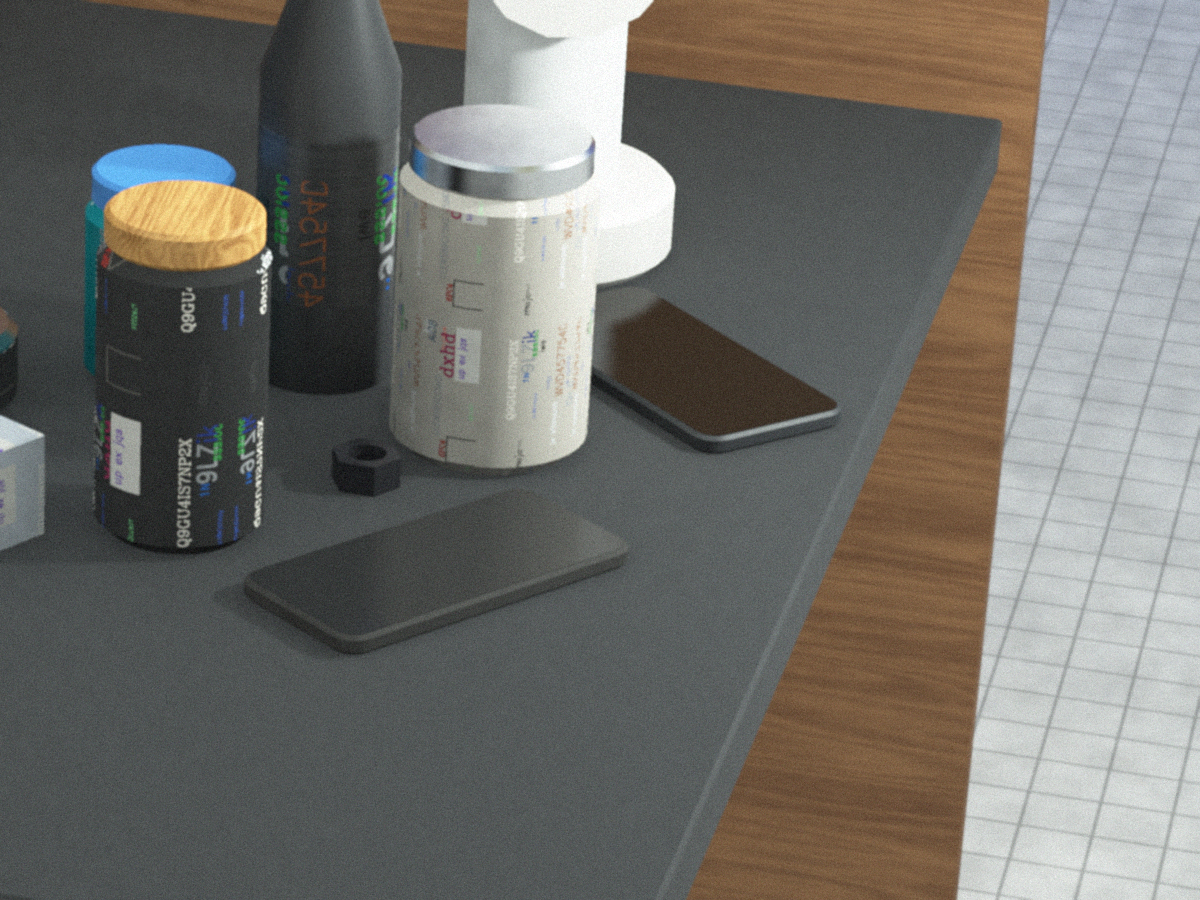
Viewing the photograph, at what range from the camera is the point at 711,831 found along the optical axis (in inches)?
65.07

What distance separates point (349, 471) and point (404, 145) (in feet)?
1.346

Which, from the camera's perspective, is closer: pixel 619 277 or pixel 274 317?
pixel 274 317

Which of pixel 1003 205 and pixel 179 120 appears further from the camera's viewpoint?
pixel 1003 205

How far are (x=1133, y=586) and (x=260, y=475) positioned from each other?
4.953ft

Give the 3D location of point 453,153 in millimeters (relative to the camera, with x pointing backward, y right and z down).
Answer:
(-1824, -59, -120)

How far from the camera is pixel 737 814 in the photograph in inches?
100.99

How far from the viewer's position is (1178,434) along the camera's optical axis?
3.459m

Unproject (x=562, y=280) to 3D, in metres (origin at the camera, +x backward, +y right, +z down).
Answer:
(-1.839, -0.015, -0.069)

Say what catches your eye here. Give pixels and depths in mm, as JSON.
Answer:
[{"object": "nut", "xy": [366, 467], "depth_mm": 1839}, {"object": "jar", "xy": [181, 366], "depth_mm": 1745}]

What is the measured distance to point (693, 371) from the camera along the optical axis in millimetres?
1961

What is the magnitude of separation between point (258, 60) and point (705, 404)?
485 mm

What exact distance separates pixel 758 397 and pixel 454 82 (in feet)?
1.406

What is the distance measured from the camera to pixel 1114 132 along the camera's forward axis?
13.364 ft

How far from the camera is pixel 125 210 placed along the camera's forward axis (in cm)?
174.7

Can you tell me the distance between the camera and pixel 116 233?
5.702 feet

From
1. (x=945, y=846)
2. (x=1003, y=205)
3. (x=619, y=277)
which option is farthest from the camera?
(x=945, y=846)

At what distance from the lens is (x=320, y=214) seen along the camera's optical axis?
1.901 metres
